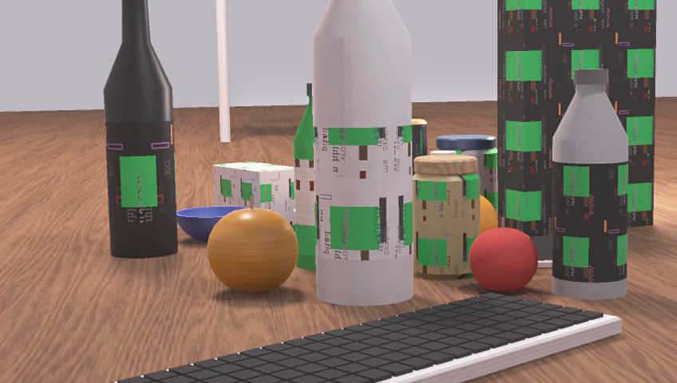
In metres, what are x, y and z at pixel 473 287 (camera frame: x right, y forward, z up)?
(0.126, 1.024, -0.090)

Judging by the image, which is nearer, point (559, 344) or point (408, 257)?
point (559, 344)

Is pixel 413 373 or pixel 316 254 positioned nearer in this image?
pixel 413 373

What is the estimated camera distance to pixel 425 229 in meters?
1.061

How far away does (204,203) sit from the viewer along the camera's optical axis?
5.523 ft

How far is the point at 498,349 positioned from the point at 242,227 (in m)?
0.316

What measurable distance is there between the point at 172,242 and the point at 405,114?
39.0 centimetres

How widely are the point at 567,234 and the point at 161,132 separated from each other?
475 mm

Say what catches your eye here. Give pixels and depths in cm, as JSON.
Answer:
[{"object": "bottle", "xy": [590, 195], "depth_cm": 95.4}, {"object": "keyboard", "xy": [411, 346], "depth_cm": 75.2}]

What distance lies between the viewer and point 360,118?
93.7 centimetres

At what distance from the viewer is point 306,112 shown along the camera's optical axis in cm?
112.7

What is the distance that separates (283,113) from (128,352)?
12.862 feet

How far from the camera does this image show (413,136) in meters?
1.423

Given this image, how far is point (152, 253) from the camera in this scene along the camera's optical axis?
121.6cm

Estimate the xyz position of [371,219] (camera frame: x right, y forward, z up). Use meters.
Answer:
(0.029, 0.948, -0.024)

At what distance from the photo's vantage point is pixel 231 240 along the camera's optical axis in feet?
3.229

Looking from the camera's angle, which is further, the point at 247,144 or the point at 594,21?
the point at 247,144

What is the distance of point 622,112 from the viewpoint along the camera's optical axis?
4.421ft
